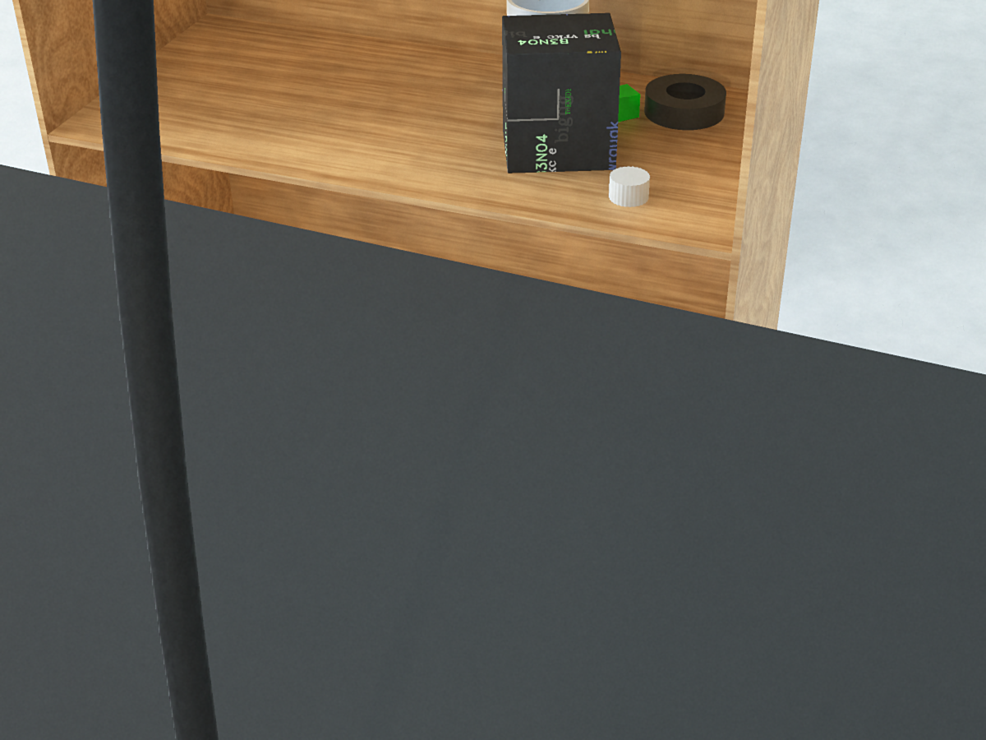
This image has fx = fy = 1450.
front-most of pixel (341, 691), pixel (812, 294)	Pixel (341, 691).
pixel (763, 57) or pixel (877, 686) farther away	Pixel (763, 57).
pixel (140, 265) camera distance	23.2 centimetres.
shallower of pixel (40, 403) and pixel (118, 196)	Pixel (118, 196).
